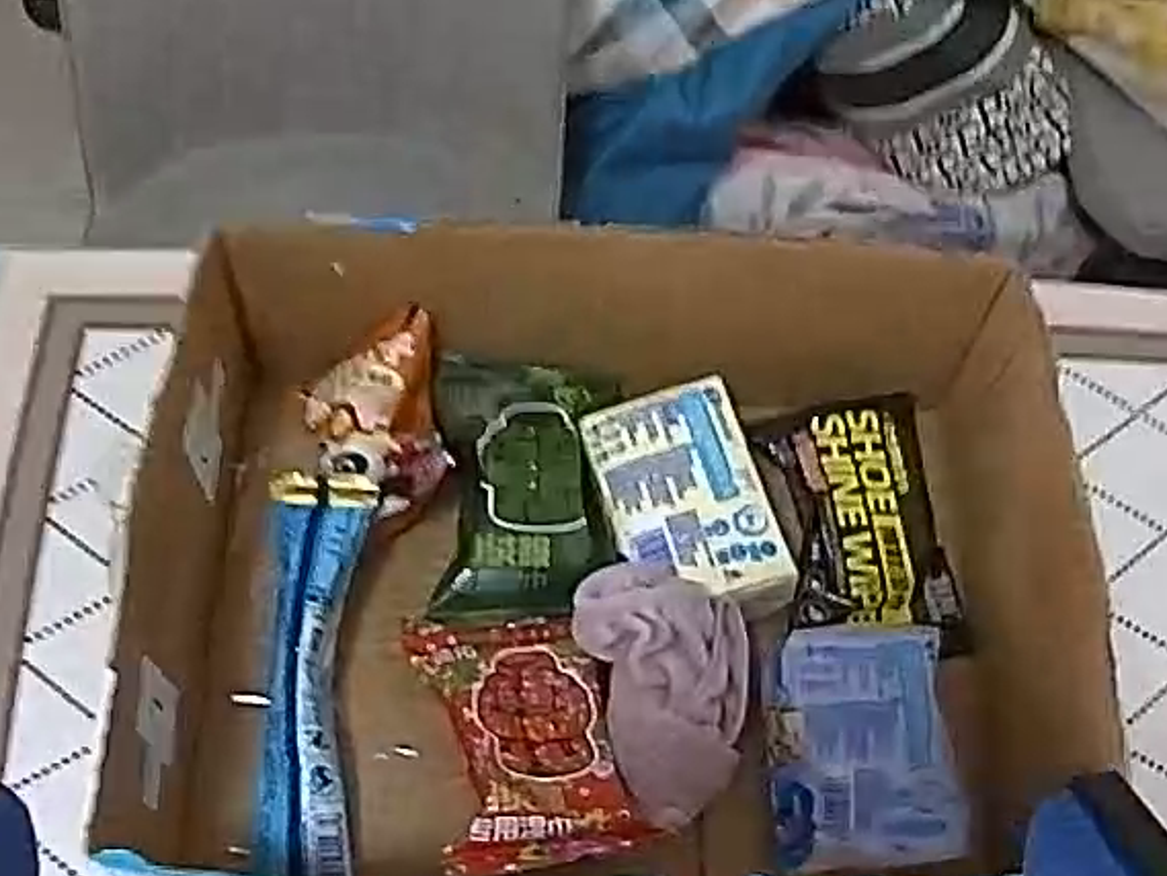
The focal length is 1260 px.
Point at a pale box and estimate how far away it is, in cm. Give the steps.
Pixel: (692, 489)
Endpoints: (648, 395), (724, 599)
Size in the image = √((724 - 648)² + (599 - 395)²) = 218 px
True size ≈ 8.7 cm
Depth = focal length · true size / size in the image = 1260 · 8.7 / 218 = 50.3 cm
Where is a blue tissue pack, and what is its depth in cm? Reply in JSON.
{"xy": [866, 749], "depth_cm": 42.7}
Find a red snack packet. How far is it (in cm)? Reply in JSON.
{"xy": [528, 749], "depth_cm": 43.1}
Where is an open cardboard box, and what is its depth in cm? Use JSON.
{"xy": [1081, 585], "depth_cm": 40.3}
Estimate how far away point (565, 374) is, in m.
0.523
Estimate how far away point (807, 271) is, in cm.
47.6
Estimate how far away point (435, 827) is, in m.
0.445
